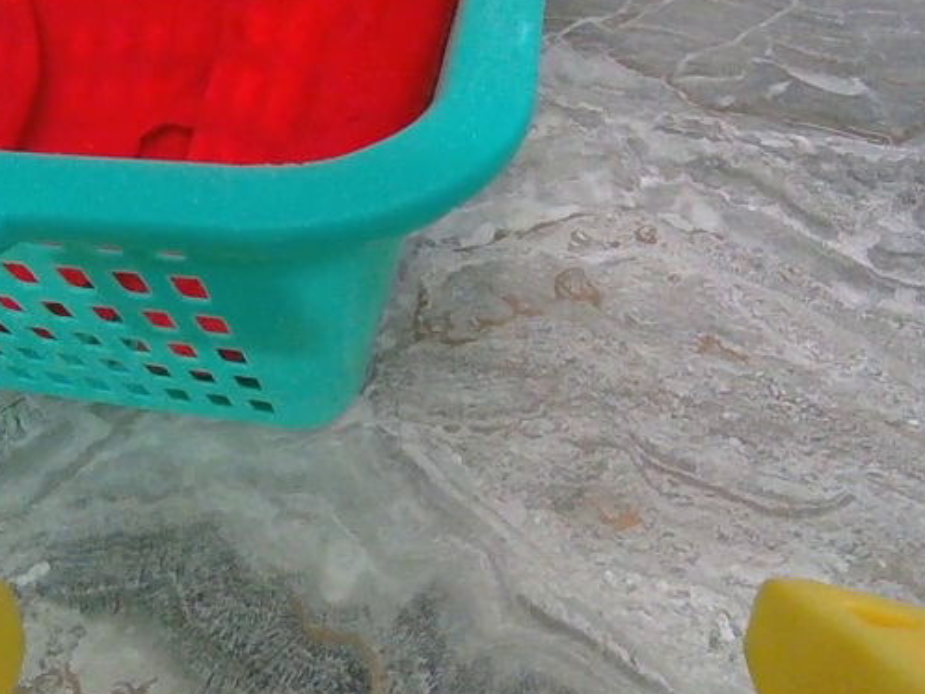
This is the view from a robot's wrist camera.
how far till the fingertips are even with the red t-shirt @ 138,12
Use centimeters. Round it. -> Around 18 cm forward.
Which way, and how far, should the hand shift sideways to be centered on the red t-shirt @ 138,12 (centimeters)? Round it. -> My estimate is 8 cm to the left.
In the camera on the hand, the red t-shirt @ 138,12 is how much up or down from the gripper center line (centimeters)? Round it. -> Around 7 cm up, I think.
